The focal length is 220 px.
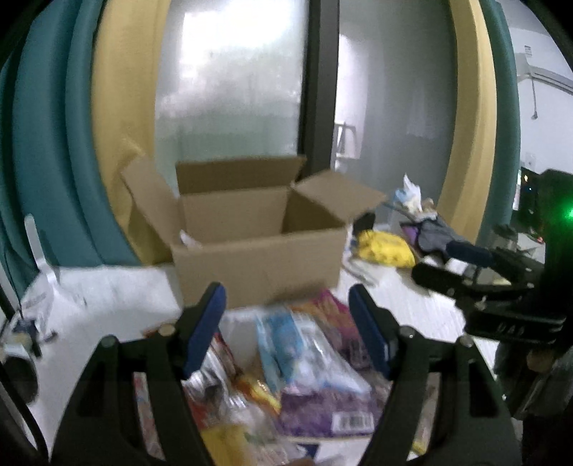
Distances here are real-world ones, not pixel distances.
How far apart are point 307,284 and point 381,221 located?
0.34 m

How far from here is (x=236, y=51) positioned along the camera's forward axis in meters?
0.38

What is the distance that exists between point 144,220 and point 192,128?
231 millimetres

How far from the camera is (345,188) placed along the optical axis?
447 mm

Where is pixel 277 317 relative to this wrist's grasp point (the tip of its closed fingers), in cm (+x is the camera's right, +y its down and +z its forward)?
(-0.9, 6.3, 11.0)

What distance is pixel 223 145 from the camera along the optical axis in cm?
48.3

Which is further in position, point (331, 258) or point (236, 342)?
point (331, 258)

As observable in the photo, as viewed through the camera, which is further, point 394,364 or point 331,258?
point 331,258

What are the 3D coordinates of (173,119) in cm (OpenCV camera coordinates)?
(-25.1, -25.4, 40.4)

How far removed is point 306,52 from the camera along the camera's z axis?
0.43 metres

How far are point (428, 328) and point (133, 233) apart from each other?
576mm

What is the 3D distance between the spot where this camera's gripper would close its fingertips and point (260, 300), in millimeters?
208

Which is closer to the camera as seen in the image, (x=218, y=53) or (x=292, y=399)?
(x=292, y=399)

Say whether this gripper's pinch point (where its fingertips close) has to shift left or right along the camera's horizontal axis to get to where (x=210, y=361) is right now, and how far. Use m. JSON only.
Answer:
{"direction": "left", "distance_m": 0.077}

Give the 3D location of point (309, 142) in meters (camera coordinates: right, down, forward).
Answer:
(0.061, -0.223, 0.517)

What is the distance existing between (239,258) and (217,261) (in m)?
0.03

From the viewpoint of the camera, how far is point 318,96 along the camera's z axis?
45.2 cm

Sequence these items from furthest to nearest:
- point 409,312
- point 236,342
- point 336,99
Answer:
point 336,99 > point 409,312 > point 236,342

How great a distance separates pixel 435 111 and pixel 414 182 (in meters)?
0.32

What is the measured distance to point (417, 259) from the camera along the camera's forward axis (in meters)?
0.42

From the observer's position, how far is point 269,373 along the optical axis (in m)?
0.16

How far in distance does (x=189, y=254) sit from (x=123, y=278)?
23.8 centimetres

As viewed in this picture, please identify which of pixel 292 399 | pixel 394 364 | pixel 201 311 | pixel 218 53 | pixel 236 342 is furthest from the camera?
pixel 218 53

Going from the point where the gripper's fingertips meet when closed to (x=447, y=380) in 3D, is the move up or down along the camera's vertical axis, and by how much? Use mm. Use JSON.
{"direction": "down", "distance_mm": 20}

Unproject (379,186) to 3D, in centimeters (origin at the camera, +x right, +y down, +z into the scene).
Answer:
(31.8, -15.4, 68.6)

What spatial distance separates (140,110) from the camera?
0.29 meters

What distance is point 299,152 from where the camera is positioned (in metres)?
0.56
